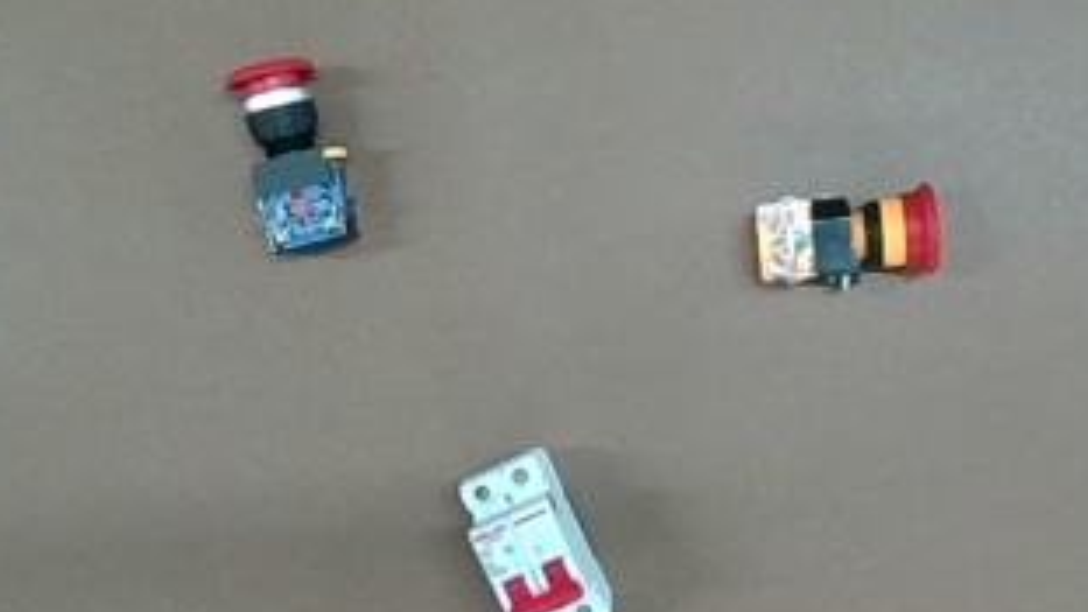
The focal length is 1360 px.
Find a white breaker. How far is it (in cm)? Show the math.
Position in the image: (530, 547)
Edges: (483, 572), (579, 529)
Span in pixels = √((579 - 483)² + (572 - 529)²) = 105 px
Actual span ≈ 4.3 cm
Distance from the camera = focal length × actual span / span in pixels = 1360 × 4.3 / 105 = 55.7 cm
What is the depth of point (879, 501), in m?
0.612
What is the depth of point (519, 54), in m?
0.586
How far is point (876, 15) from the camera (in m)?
0.583
